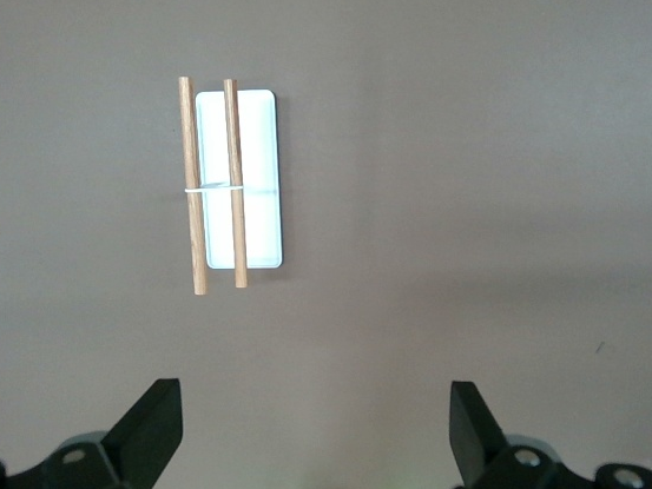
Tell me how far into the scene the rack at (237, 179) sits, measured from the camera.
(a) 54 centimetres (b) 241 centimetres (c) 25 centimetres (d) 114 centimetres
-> a
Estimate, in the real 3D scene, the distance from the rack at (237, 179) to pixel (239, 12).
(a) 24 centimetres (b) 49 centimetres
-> a
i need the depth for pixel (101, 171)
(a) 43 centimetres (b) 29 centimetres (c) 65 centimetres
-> c
